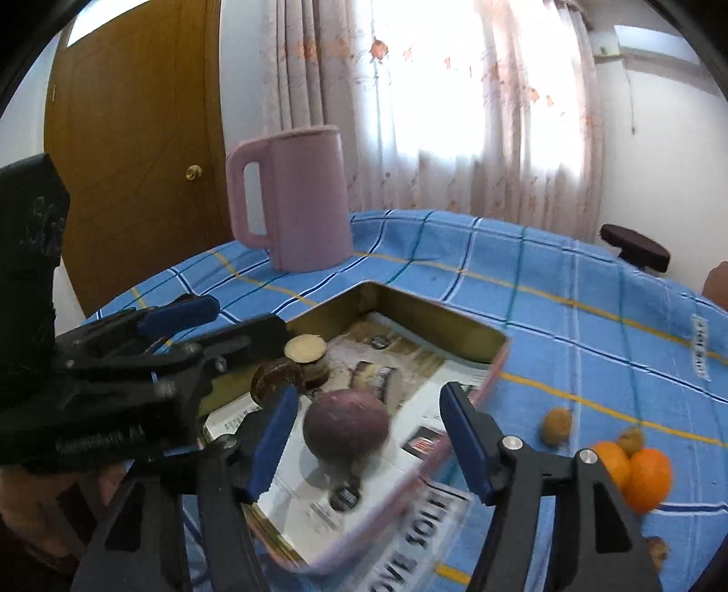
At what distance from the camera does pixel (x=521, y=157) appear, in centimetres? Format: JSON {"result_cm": 114.5}
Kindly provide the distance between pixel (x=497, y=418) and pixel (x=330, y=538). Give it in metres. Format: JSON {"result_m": 0.136}
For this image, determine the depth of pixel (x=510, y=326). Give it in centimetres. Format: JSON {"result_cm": 26.2}
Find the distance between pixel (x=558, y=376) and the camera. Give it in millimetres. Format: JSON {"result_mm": 195}
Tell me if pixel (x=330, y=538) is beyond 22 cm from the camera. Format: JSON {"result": false}
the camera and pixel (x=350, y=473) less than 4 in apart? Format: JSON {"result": false}
